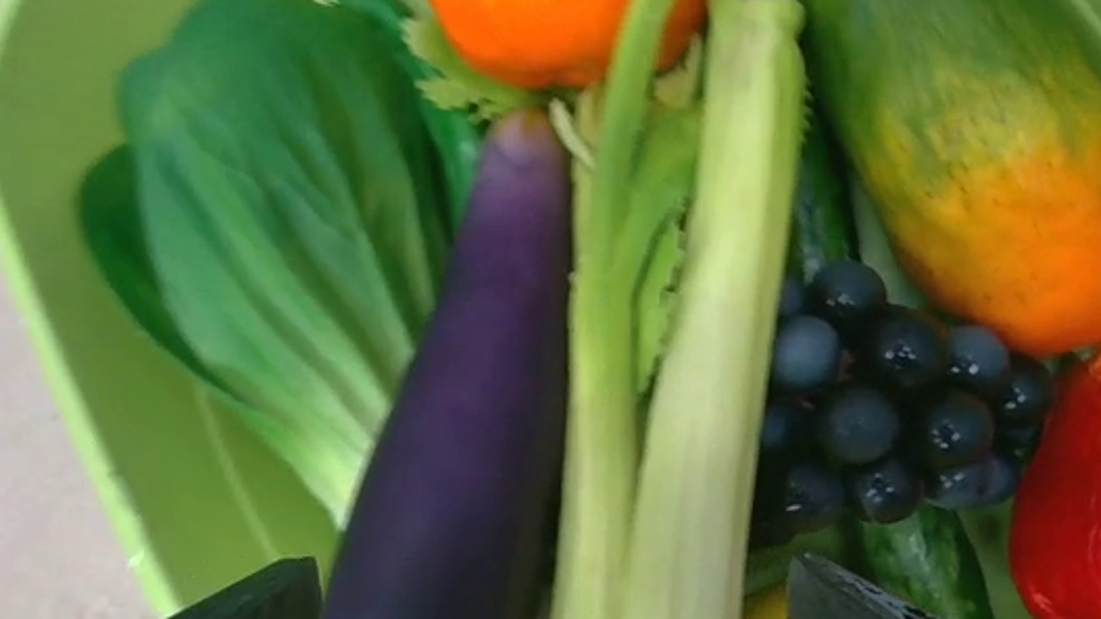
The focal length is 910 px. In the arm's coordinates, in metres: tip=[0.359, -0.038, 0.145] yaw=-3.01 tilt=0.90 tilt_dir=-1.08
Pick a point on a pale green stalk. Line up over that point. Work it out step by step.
Pale green stalk: pixel (682, 467)
Spot straight below the gripper: (627, 548)
Gap right in the image ≈ 0.011 m
Gap up in the image ≈ 0.016 m
Image right, in the arm's axes = (cos(yaw), sin(yaw)) = (cos(-3.01), sin(-3.01)) = (-0.991, -0.131)
Image up, in the arm's axes = (-sin(yaw), cos(yaw)) = (0.131, -0.991)
Move = gap right × image right + gap up × image up = 0.011 × (-0.991, -0.131) + 0.016 × (0.131, -0.991) = (-0.009, -0.017) m
Target = tip + move = (0.359, -0.038) + (-0.009, -0.017) = (0.350, -0.055) m
Length of the move = √((-0.009)² + (-0.017)²) = 0.019 m
Lined up to begin with (within 0.02 m)? 0.019 < 0.02, so yes
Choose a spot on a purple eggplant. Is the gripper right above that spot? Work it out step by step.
Purple eggplant: pixel (451, 467)
Spot straight below the gripper: (627, 548)
Gap right in the image ≈ -0.041 m
Gap up in the image ≈ 0.016 m
Image right, in the arm's axes = (cos(yaw), sin(yaw)) = (cos(-3.01), sin(-3.01)) = (-0.991, -0.131)
Image up, in the arm's axes = (-sin(yaw), cos(yaw)) = (0.131, -0.991)
Move = gap right × image right + gap up × image up = -0.041 × (-0.991, -0.131) + 0.016 × (0.131, -0.991) = (0.043, -0.010) m
Target = tip + move = (0.359, -0.038) + (0.043, -0.010) = (0.402, -0.048) m
Length of the move = √(0.043² + (-0.010)²) = 0.044 m
Lined up (within 0.02 m)? 0.044 ≥ 0.02, so no
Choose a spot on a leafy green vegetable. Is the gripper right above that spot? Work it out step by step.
Leafy green vegetable: pixel (265, 219)
Spot straight below the gripper: (627, 548)
Gap right in the image ≈ -0.103 m
Gap up in the image ≈ 0.079 m
Image right, in the arm's axes = (cos(yaw), sin(yaw)) = (cos(-3.01), sin(-3.01)) = (-0.991, -0.131)
Image up, in the arm's axes = (-sin(yaw), cos(yaw)) = (0.131, -0.991)
Move = gap right × image right + gap up × image up = -0.103 × (-0.991, -0.131) + 0.079 × (0.131, -0.991) = (0.112, -0.065) m
Target = tip + move = (0.359, -0.038) + (0.112, -0.065) = (0.471, -0.103) m
Length of the move = √(0.112² + (-0.065)²) = 0.129 m
Lined up (within 0.02 m)? 0.129 ≥ 0.02, so no
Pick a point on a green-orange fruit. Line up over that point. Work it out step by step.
Green-orange fruit: pixel (972, 94)
Spot straight below the gripper: (627, 548)
Gap right in the image ≈ 0.069 m
Gap up in the image ≈ 0.094 m
Image right, in the arm's axes = (cos(yaw), sin(yaw)) = (cos(-3.01), sin(-3.01)) = (-0.991, -0.131)
Image up, in the arm's axes = (-sin(yaw), cos(yaw)) = (0.131, -0.991)
Move = gap right × image right + gap up × image up = 0.069 × (-0.991, -0.131) + 0.094 × (0.131, -0.991) = (-0.056, -0.102) m
Target = tip + move = (0.359, -0.038) + (-0.056, -0.102) = (0.303, -0.140) m
Length of the move = √((-0.056)² + (-0.102)²) = 0.116 m
Lined up to begin with (within 0.02 m)? 0.116 ≥ 0.02, so no
